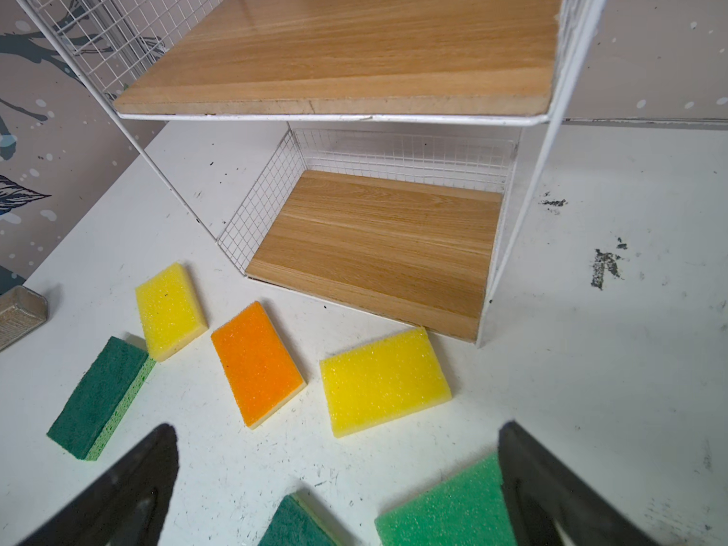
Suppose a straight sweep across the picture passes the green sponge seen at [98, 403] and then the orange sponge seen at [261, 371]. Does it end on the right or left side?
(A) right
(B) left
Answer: (A)
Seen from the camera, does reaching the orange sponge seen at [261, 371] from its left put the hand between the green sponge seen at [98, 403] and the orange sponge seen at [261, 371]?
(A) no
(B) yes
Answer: (B)
